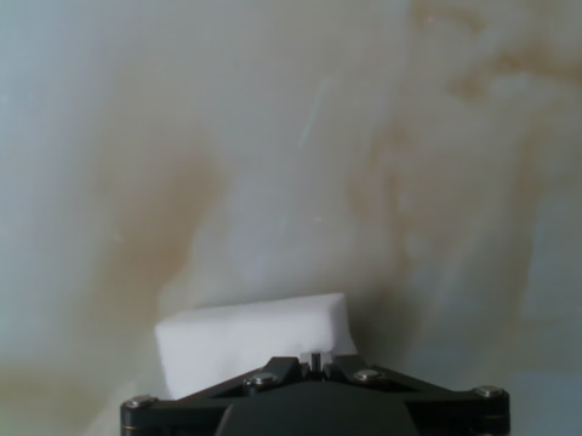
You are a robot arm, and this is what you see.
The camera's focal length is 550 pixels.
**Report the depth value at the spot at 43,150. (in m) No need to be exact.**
That's 0.30 m.

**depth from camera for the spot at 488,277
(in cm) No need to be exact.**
Estimated at 28 cm.

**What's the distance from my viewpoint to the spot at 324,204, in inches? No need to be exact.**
Estimated at 11 in.

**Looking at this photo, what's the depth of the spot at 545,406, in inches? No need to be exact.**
Estimated at 12 in.

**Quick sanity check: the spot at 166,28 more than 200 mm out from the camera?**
Yes

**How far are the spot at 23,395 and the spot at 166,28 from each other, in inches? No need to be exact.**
Close to 10 in.

